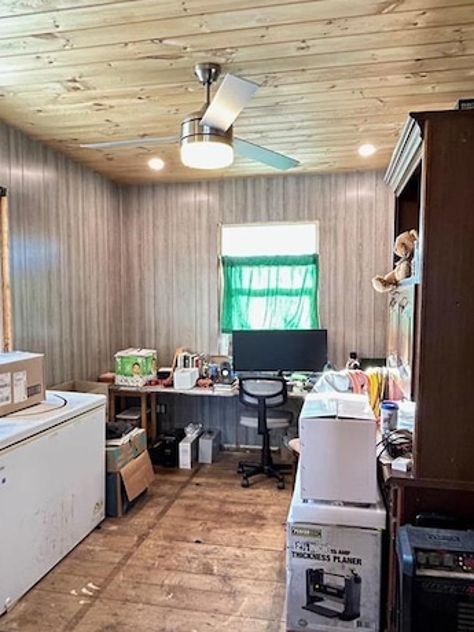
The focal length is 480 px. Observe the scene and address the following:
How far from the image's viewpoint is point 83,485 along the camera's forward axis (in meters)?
2.96

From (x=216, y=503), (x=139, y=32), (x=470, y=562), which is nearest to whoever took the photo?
(x=470, y=562)

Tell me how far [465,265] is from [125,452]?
2584 mm

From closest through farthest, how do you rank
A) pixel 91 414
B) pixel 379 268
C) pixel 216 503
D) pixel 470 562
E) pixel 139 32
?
pixel 470 562 → pixel 139 32 → pixel 91 414 → pixel 216 503 → pixel 379 268

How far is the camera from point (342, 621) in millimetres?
2141

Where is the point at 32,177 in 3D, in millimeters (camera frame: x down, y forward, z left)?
(-976, 3479, 1457)

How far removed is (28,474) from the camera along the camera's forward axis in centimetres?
243

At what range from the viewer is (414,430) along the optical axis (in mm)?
1978

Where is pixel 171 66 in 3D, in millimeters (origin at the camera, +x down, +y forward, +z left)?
(-1218, 2410, 324)

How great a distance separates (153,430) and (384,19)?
3643mm

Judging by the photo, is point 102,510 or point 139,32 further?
point 102,510

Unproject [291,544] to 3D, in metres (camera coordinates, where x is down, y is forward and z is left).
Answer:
(1.05, 2.18, -0.25)

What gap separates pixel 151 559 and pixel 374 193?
3.40 meters

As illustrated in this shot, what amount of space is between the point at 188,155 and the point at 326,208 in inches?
90.0

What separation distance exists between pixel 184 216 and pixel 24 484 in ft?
9.76

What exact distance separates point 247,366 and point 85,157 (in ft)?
7.19

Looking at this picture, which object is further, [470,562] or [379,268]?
[379,268]

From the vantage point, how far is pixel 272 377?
396 centimetres

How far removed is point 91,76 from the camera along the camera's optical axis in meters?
2.52

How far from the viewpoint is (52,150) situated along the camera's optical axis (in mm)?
3719

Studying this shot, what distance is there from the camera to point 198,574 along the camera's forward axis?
8.62 ft

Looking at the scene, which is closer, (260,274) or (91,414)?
(91,414)

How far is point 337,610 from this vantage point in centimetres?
215
